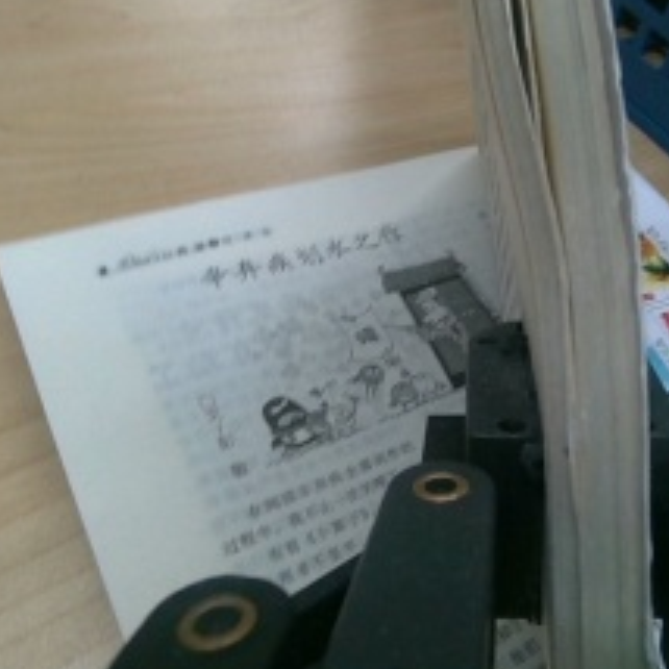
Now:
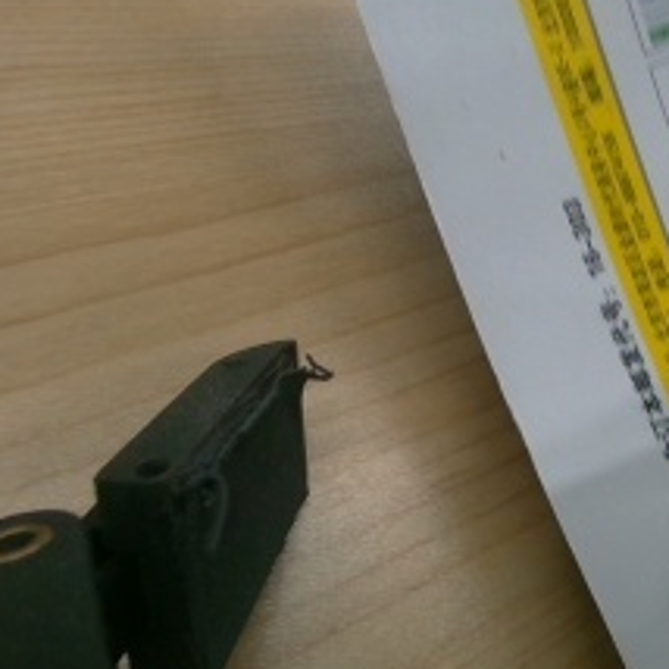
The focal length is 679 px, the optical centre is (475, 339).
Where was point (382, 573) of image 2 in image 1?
out of view
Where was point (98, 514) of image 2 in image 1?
on the gripper
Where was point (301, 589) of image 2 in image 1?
out of view
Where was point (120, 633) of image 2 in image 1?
on the gripper
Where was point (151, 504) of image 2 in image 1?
on the gripper
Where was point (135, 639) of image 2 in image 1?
on the gripper
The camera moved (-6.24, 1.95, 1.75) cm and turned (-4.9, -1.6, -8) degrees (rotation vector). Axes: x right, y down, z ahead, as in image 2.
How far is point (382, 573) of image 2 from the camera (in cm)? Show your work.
In image 1: out of view, so can't triangulate
Estimated depth ≈ 10.1 cm
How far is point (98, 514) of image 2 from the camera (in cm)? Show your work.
In image 1: it moves with the camera, so can't triangulate
Estimated depth ≈ 6.3 cm
